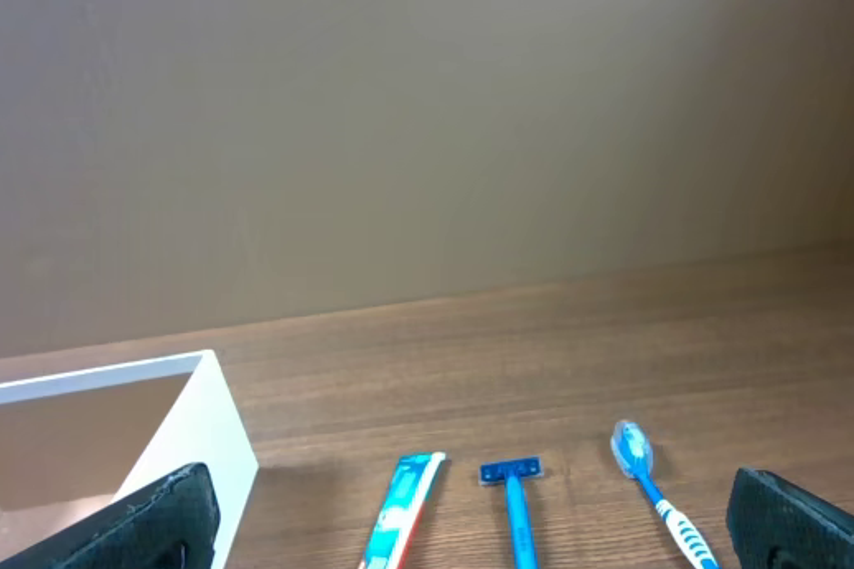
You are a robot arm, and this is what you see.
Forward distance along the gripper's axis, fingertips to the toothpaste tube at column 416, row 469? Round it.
20 centimetres.
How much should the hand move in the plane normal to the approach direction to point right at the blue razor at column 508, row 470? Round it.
Right: 1 centimetre and down: 18 centimetres.
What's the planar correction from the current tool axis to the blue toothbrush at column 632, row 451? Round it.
Right: 9 centimetres and down: 16 centimetres.
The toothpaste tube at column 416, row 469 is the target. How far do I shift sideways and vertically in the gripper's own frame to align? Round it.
Left: 5 centimetres and down: 18 centimetres.
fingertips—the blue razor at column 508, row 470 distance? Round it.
27 centimetres.
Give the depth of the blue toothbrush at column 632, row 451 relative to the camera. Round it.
34 centimetres.
